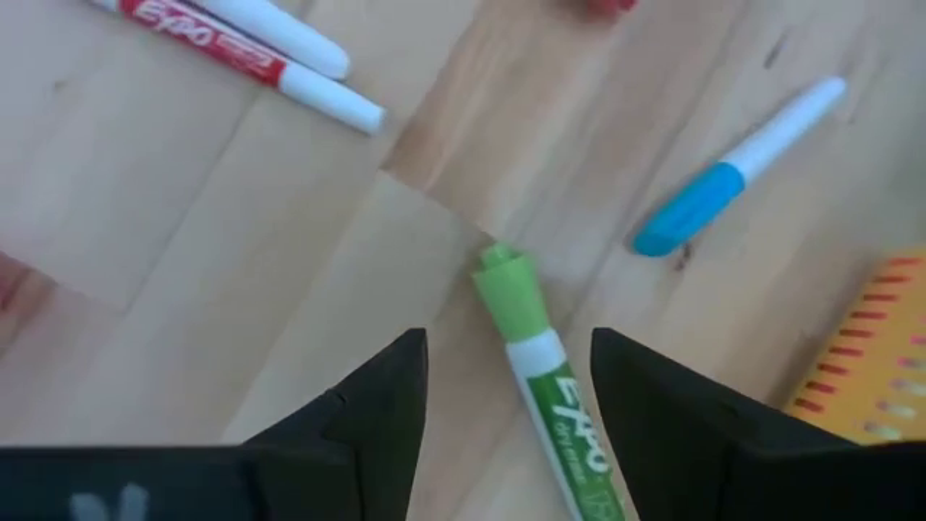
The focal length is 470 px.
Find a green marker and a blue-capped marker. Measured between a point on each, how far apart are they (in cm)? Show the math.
Green marker: at (538, 363), depth: about 13.9 cm
Blue-capped marker: at (731, 167), depth: about 14.9 cm
Gap in the image plane: about 8.7 cm
Depth gap = 14.9 - 13.9 = 1.0 cm
Total distance = sqrt(gap in the image plane^2 + depth gap^2) = sqrt(8.7^2 + 1.0^2) = 8.8 cm
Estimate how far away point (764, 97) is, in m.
0.161
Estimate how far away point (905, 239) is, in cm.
16.8
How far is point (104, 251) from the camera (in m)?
0.140
